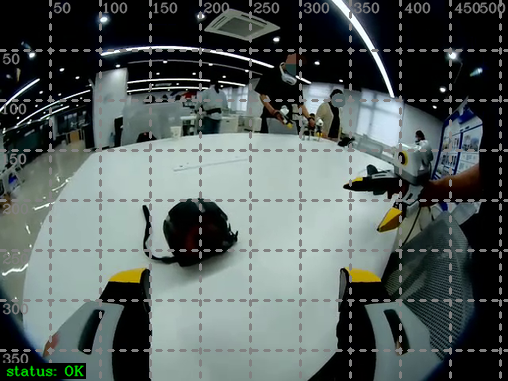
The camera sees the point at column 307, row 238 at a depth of 293 millimetres.
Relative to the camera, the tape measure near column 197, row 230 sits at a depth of 189 millimetres.
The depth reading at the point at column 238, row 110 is 5865 millimetres.
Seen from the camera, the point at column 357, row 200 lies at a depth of 463 millimetres.
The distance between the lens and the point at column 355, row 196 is 491 millimetres.
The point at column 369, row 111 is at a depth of 4086 millimetres.
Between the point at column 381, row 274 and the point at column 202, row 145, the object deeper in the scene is the point at column 202, row 145.
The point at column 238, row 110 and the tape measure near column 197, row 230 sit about 6529 millimetres from each other.
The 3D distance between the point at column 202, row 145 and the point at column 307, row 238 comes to 747 millimetres.
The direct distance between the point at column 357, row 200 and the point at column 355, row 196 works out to 34 millimetres.
